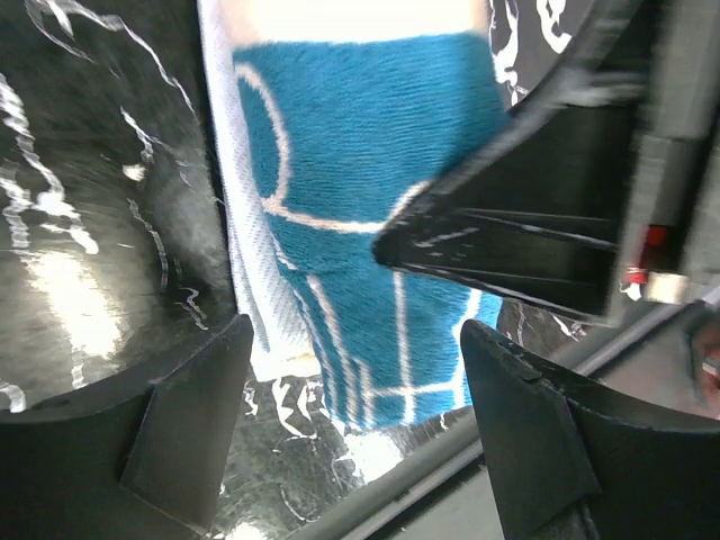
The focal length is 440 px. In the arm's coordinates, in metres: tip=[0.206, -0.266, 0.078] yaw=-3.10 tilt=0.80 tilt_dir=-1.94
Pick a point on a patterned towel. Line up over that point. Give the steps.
Patterned towel: pixel (368, 96)
Going straight down, the gripper lands at: (348, 325)
Offset right in the picture ≈ -0.002 m
Offset up in the picture ≈ 0.073 m
Picture right, in the arm's axes = (cos(yaw), sin(yaw)) = (cos(-3.10), sin(-3.10)) = (-0.999, -0.042)
Picture up, in the arm's axes = (-sin(yaw), cos(yaw)) = (0.042, -0.999)
Move = offset right × picture right + offset up × picture up = -0.002 × (-0.999, -0.042) + 0.073 × (0.042, -0.999) = (0.005, -0.073) m
Target = tip + move = (0.206, -0.266) + (0.005, -0.073) = (0.211, -0.339) m
Distance to move = √(0.005² + (-0.073)²) = 0.073 m
Lined up already (within 0.02 m)? 0.073 ≥ 0.02, so no
